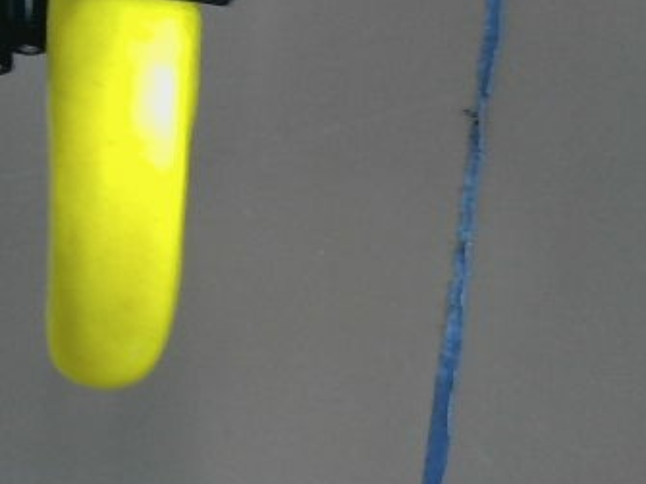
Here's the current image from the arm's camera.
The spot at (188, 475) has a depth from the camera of forty-seven centimetres.
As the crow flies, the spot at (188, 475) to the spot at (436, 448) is thirteen centimetres.
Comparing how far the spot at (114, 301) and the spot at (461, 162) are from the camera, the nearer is the spot at (114, 301).
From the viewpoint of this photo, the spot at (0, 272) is fifty-three centimetres away.
